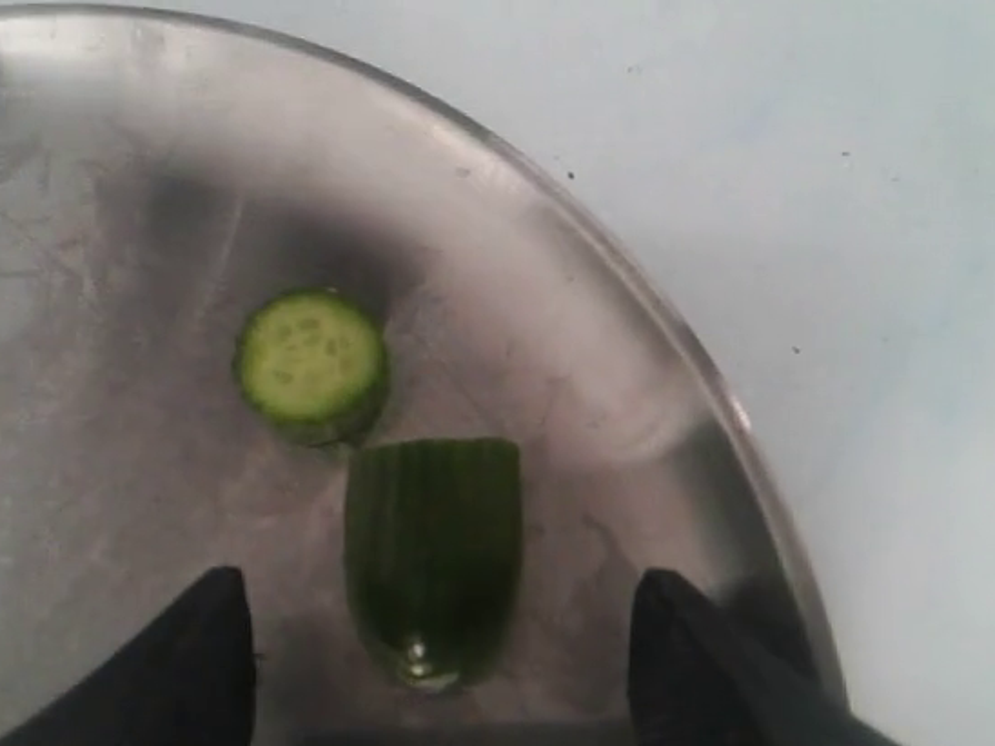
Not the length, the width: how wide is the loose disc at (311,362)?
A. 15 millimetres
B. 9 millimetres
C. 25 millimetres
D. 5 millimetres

C.

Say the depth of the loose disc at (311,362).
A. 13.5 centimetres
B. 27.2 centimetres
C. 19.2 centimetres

A.

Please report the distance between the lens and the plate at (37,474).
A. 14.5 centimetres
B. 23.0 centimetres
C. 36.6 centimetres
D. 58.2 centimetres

A.

